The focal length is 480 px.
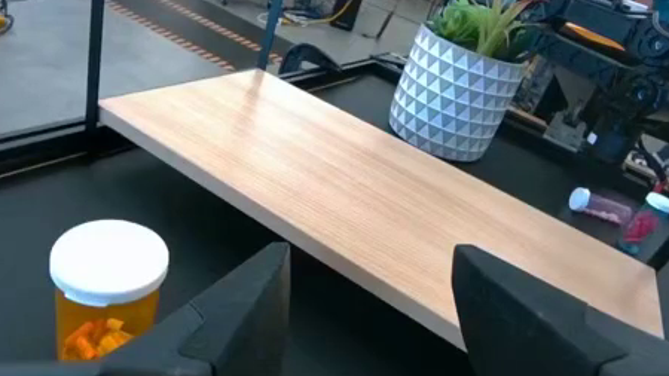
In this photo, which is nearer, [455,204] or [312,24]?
[455,204]

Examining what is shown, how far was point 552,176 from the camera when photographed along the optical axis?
0.65m

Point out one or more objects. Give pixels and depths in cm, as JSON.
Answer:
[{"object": "orange bottle", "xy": [107, 290], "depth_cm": 17.9}]

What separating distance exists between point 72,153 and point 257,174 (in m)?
0.17

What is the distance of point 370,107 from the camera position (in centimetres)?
66.4

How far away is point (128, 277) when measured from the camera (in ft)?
0.61

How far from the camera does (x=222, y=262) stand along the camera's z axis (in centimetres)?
33.7

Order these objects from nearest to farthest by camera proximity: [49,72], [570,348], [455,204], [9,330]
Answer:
[570,348]
[9,330]
[455,204]
[49,72]

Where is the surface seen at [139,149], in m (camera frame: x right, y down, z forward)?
(-0.173, -0.034, 0.422)

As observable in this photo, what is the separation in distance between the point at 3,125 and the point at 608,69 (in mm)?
1618

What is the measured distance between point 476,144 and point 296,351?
1.275 feet

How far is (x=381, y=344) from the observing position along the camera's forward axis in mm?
318

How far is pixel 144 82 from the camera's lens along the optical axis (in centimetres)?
182.7

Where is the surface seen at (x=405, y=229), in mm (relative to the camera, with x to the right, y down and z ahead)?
(48, 28, 332)

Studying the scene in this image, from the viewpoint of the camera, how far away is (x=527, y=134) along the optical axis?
0.72 m

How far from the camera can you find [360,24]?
254.8cm

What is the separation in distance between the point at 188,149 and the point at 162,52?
1954mm

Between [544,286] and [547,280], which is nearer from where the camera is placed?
[544,286]
